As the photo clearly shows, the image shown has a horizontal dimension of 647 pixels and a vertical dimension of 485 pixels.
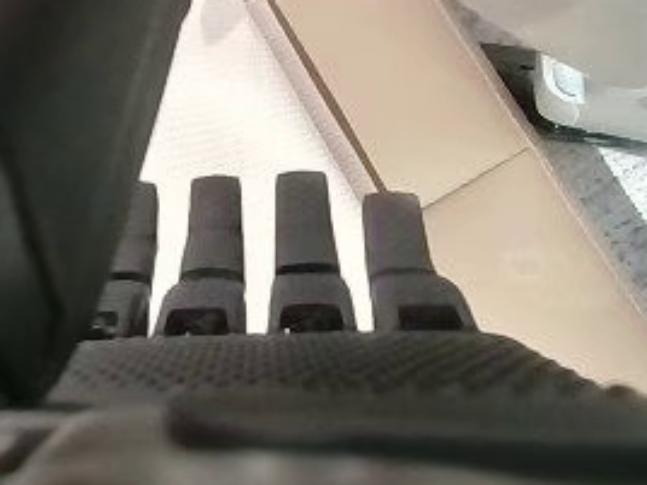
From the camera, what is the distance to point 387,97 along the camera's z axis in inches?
13.94

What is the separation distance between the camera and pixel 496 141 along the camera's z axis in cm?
35.3

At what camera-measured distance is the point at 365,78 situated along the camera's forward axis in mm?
353

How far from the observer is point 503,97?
354 mm
